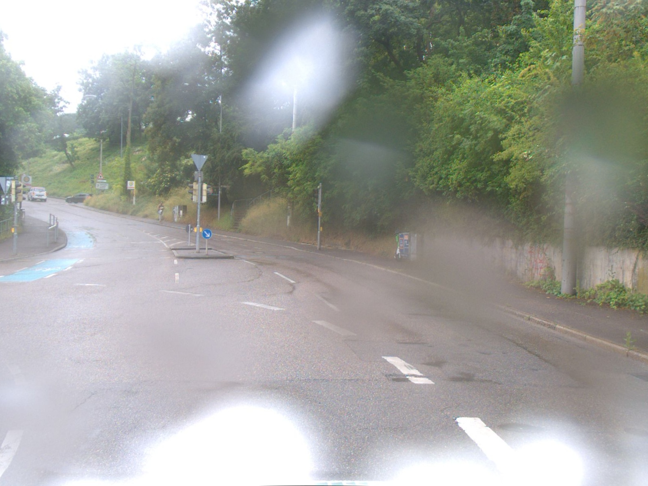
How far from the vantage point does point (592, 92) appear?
1351 centimetres

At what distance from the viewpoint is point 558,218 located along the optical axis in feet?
56.3

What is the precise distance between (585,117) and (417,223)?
1340cm

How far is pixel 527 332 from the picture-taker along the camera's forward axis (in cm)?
1080

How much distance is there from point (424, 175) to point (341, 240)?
42.5ft

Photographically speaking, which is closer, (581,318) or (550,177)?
(581,318)

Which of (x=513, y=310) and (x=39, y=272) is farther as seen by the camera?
(x=39, y=272)

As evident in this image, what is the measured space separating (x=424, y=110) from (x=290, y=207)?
19288 mm

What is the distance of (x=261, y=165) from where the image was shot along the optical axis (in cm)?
4123

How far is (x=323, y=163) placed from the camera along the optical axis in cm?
3435

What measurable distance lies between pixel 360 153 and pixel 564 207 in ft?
37.5

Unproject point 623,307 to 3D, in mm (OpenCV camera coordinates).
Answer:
(5962, 1217, 13135)

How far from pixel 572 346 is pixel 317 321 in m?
4.05

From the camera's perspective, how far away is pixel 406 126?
2528 centimetres

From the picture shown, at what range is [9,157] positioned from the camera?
36415 mm

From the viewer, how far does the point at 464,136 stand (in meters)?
20.0

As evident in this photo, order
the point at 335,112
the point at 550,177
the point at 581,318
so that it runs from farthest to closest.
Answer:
1. the point at 335,112
2. the point at 550,177
3. the point at 581,318

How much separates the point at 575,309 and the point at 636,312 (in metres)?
1.07

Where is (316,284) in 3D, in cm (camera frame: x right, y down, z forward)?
(-22, 108, 1781)

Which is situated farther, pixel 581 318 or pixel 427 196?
pixel 427 196

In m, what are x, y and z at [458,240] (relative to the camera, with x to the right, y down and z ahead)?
(4.83, -0.08, 23.57)

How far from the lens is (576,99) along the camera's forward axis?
13.7 metres

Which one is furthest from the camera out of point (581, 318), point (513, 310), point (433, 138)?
point (433, 138)
